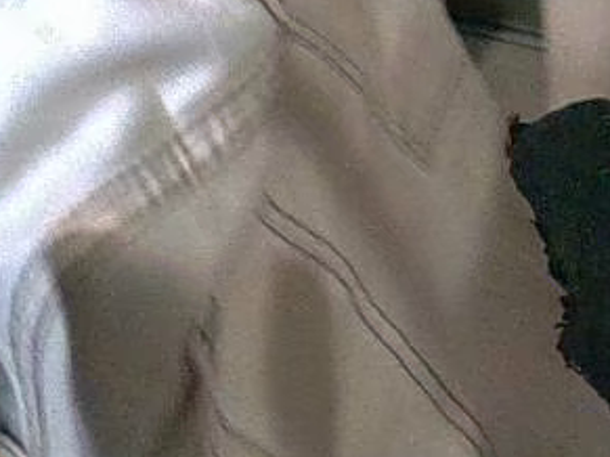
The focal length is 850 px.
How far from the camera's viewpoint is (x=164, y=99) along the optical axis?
0.132 metres

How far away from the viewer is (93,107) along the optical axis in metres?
0.130

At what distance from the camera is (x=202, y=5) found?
0.136 meters

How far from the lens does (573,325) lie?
0.331 ft

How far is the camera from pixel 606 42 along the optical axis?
668 mm

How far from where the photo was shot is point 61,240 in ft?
0.411

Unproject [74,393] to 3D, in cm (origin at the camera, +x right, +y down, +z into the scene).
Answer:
(-3.4, 2.4, 12.5)

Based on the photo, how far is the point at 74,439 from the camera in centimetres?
12.5

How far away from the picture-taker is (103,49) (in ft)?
0.428

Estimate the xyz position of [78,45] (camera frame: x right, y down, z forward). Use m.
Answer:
(-0.036, -0.029, 0.131)

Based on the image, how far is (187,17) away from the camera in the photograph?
13.4cm
